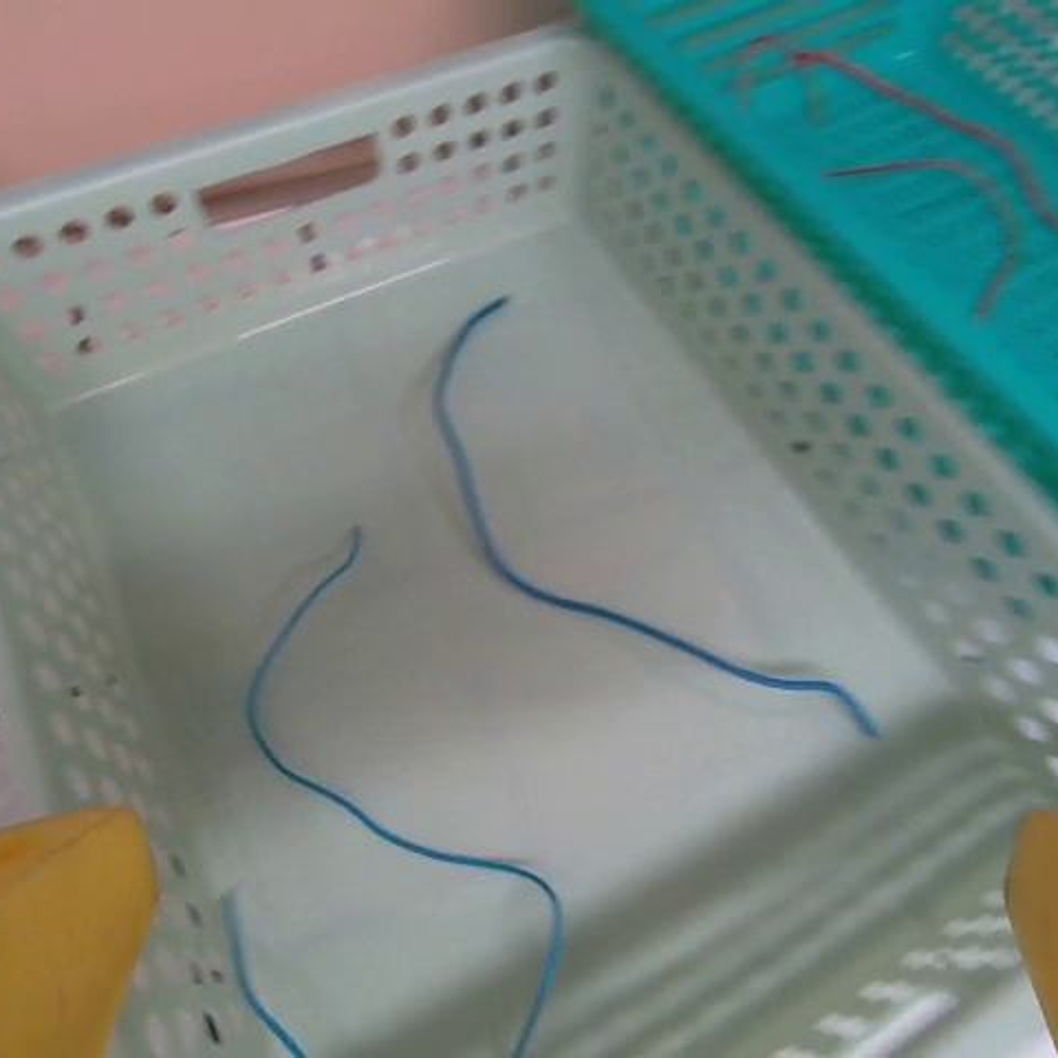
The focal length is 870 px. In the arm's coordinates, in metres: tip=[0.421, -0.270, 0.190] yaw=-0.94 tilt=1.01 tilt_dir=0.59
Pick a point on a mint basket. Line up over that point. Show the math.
Mint basket: pixel (157, 241)
Going straight down, the gripper lands at: (534, 979)
Gap right in the picture ~ -0.139 m
Gap up in the picture ~ 0.225 m
Picture right, in the arm's axes = (cos(yaw), sin(yaw)) = (cos(-0.94), sin(-0.94)) = (0.590, -0.808)
Picture up, in the arm's axes = (-sin(yaw), cos(yaw)) = (0.808, 0.590)
Move = gap right * picture right + gap up * picture up = -0.139 * (0.590, -0.808) + 0.225 * (0.808, 0.590) = (0.100, 0.245) m
Goal = tip + move = (0.421, -0.270) + (0.100, 0.245) = (0.521, -0.025) m
Length of the move = sqrt(0.100**2 + 0.245**2) = 0.265 m
Lined up before the move (within 0.02 m)? 0.265 >= 0.02, so no
